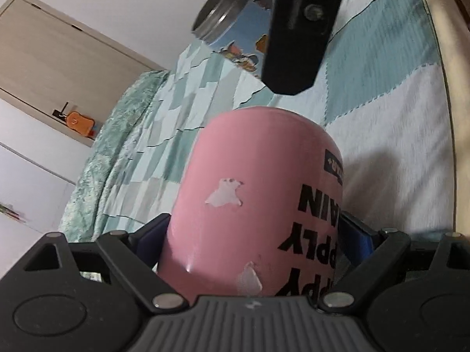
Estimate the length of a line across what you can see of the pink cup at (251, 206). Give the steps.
Physical size ≈ 6.6 cm
Endpoints: (176, 199), (338, 215)
Size in pixels = √((338 − 176)² + (215 − 199)²) = 163 px
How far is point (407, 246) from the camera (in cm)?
8.2
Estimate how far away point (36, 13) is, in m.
1.838
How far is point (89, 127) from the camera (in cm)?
193.7
